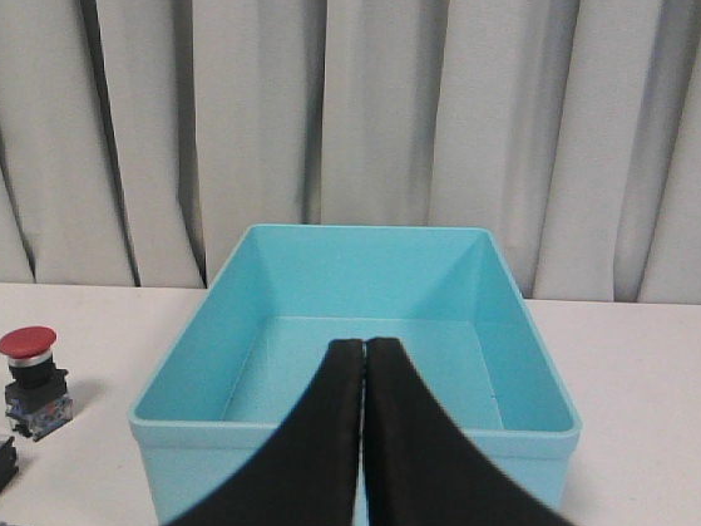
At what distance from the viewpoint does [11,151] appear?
0.658 meters

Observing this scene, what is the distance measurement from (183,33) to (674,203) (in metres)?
0.519

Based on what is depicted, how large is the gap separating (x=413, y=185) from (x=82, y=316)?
0.368m

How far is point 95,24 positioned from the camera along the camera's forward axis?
1.985ft

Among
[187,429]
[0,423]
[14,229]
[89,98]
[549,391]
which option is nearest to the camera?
[187,429]

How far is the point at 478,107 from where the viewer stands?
0.591m

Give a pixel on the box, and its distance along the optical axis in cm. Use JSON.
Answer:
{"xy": [353, 324], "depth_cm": 62.6}

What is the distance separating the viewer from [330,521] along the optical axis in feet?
0.202

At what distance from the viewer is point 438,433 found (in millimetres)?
81

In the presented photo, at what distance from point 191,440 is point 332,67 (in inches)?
15.13

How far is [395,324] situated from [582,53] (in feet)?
1.029

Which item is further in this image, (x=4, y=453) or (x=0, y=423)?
(x=0, y=423)

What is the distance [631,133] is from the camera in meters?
0.595

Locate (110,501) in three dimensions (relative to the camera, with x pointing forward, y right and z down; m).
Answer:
(0.418, -0.156, 0.155)

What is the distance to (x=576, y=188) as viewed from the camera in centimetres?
62.4

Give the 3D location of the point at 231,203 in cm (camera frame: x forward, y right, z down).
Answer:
(65.7, -12.7, -6.3)

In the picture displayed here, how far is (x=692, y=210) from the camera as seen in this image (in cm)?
62.2

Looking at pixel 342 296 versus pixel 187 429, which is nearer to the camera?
pixel 187 429
